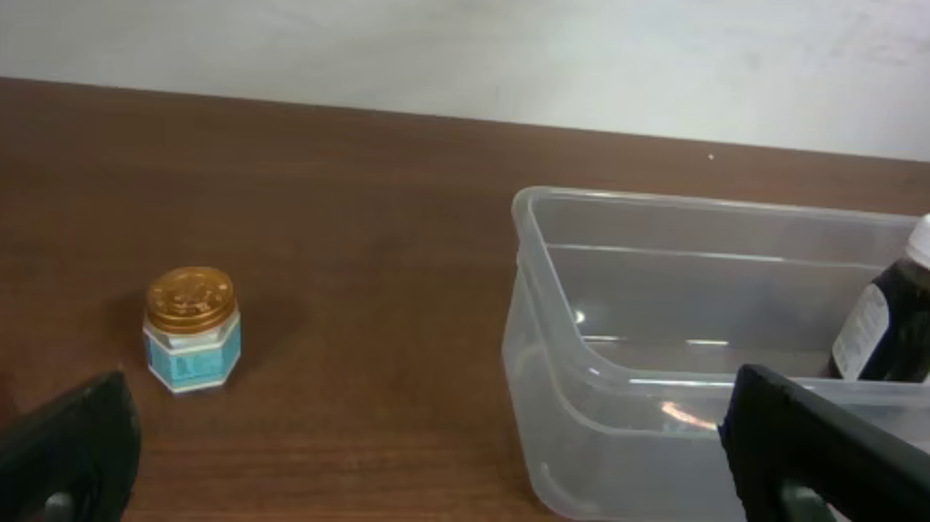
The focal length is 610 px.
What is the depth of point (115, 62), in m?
0.58
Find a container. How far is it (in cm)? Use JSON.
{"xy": [675, 288], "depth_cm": 34.9}
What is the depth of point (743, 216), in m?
0.33
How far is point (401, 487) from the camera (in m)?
0.27
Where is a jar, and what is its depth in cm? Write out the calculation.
Pixel: (192, 322)
Opposite edges: (182, 270), (202, 386)
Size in the image = sqrt((202 - 182)^2 + (386 - 270)^2) = 118 px
True size ≈ 5.7 cm
Distance from the camera = focal length * true size / size in the image = 610 * 5.7 / 118 = 29.5 cm
